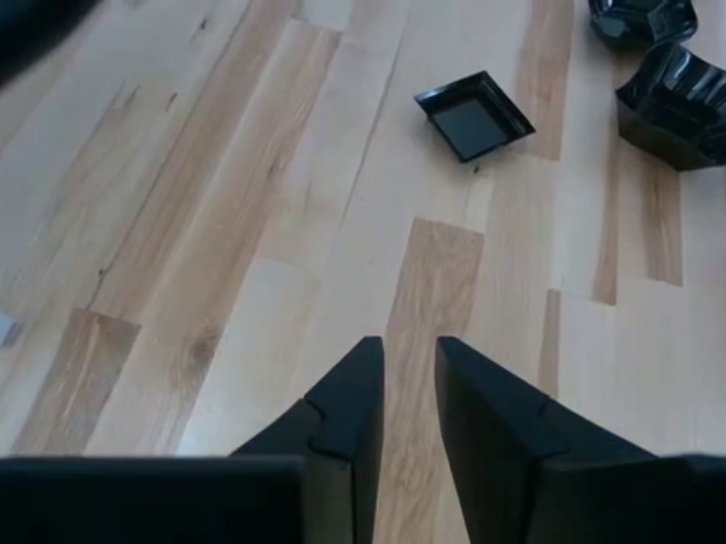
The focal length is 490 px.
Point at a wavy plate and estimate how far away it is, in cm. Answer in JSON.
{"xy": [699, 103], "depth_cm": 34.2}
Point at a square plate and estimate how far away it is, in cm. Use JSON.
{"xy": [475, 117], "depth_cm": 34.7}
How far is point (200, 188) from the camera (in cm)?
30.8
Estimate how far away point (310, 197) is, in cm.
31.3
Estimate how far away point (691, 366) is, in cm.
28.9
